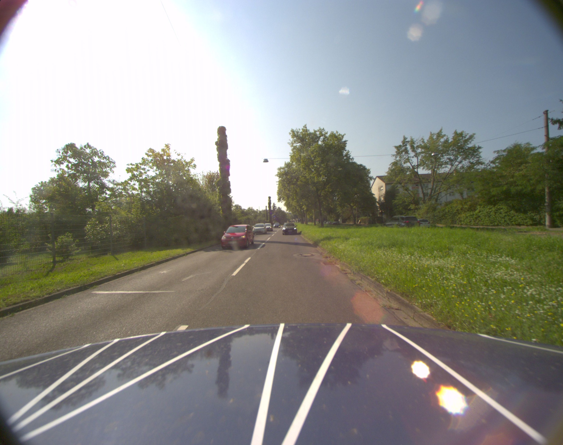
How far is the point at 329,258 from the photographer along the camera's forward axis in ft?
28.3

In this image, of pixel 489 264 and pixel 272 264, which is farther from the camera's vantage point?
pixel 272 264

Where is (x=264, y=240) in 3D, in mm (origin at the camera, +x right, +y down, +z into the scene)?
(-1731, 1465, 18624)

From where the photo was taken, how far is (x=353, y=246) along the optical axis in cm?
852

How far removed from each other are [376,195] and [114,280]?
7306 centimetres

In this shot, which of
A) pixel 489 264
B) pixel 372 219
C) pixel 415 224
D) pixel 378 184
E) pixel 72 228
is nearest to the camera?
pixel 489 264

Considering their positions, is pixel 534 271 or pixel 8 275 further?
pixel 8 275

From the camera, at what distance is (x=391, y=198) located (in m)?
57.6

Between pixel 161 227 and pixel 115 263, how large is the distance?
5631 millimetres

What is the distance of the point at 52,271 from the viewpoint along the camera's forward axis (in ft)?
24.4

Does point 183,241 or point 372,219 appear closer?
point 183,241

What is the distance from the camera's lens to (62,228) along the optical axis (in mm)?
13342

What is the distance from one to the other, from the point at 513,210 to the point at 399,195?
94.9 feet

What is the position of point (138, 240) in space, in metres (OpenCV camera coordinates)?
(-9.88, 1.11, 13.58)

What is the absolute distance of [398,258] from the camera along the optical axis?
18.9ft

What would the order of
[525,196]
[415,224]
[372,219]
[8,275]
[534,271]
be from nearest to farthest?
[534,271]
[8,275]
[415,224]
[525,196]
[372,219]

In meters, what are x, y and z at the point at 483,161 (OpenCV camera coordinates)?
(29.88, -9.43, 29.38)

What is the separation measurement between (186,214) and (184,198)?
6.12 ft

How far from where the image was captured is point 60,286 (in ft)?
17.2

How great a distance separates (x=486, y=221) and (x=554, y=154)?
956 cm

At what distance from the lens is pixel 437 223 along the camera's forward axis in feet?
109

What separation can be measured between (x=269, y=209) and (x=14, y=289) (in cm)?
6838

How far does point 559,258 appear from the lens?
16.0 ft
